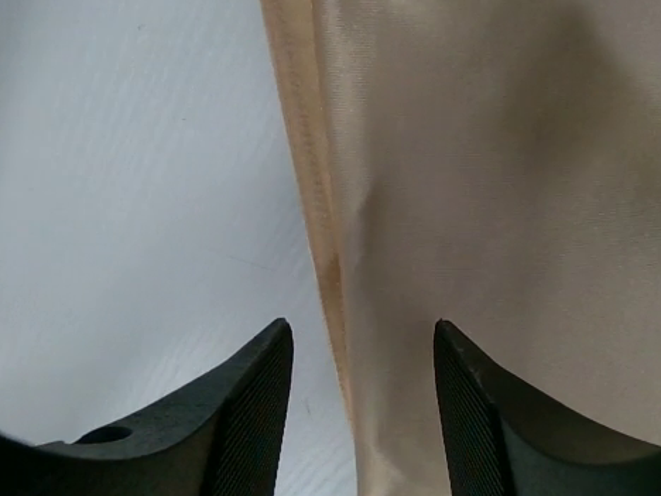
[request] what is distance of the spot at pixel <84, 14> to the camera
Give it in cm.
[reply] approximately 18.9 centimeters
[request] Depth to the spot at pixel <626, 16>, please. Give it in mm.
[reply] approximately 126 millimeters
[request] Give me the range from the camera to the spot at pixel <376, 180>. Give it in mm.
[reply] approximately 158 millimeters
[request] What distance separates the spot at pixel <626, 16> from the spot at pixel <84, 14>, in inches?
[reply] approximately 6.5 inches
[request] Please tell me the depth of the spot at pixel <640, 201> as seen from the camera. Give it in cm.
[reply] approximately 13.3 centimeters
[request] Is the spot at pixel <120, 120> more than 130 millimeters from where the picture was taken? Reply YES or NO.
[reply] YES
